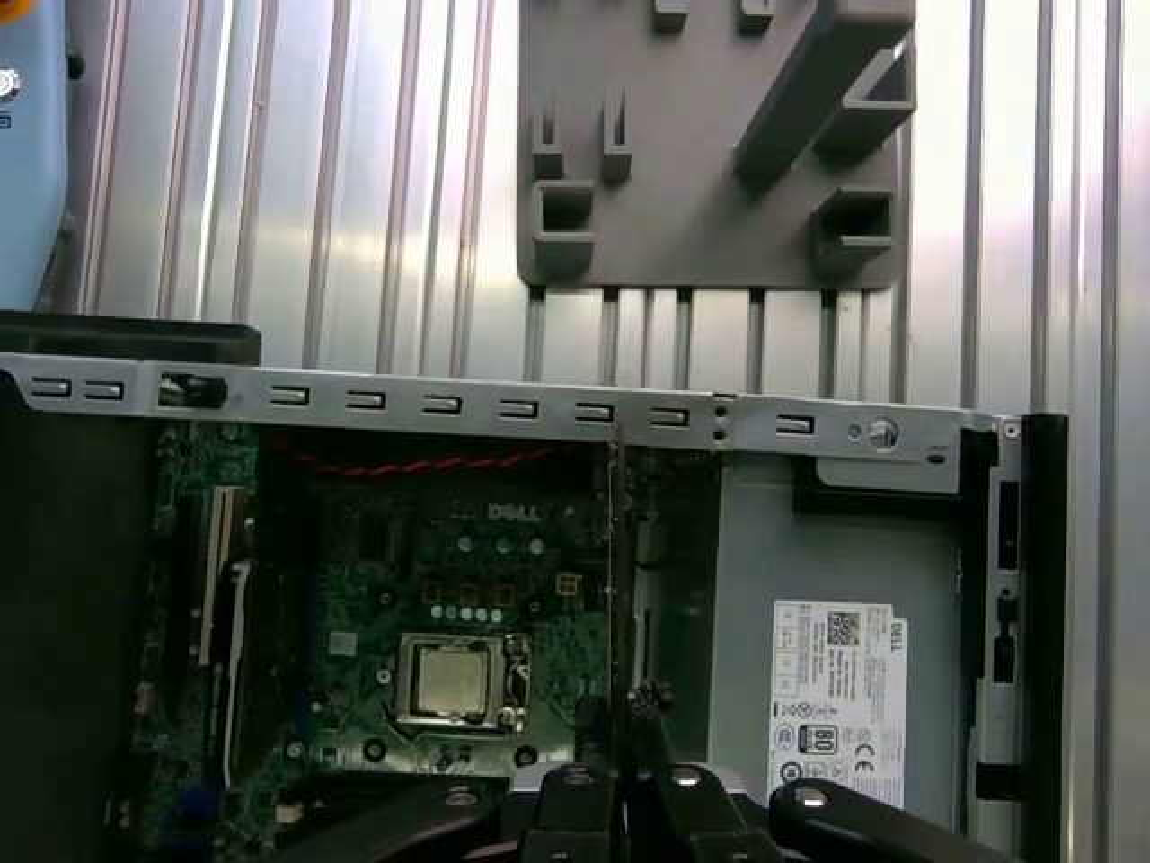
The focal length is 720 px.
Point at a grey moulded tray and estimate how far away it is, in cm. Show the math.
Pixel: (696, 133)
Edge pixels: (520, 144), (892, 144)
Apparent size = 892 - 520 = 372 px
Physical size ≈ 20.3 cm
Distance = focal length × physical size / apparent size = 720 × 20.3 / 372 = 39.3 cm
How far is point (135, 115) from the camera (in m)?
0.380
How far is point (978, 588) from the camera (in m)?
0.216
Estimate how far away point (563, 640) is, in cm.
35.8
